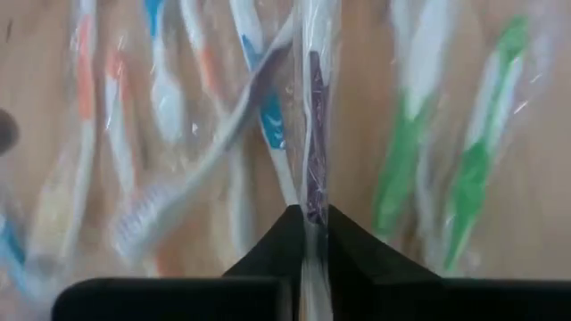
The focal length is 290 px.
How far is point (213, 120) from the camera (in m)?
0.140
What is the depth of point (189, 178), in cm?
13.4
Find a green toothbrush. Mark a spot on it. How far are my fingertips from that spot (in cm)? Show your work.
Where the fingertips would meet: at (314, 213), depth ≈ 11.0 cm
Green toothbrush: at (504, 65), depth ≈ 13.8 cm
Ahead = object depth - fingertip depth = 13.8 - 11.0 = 2.8 cm
Right of the fingertips ≈ 9.5 cm
Down from the fingertips ≈ -6.6 cm
Total distance = √(ahead² + right² + down²) = √(2.8² + 9.5² + (-6.6)²) = 11.9 cm
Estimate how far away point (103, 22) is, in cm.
16.3
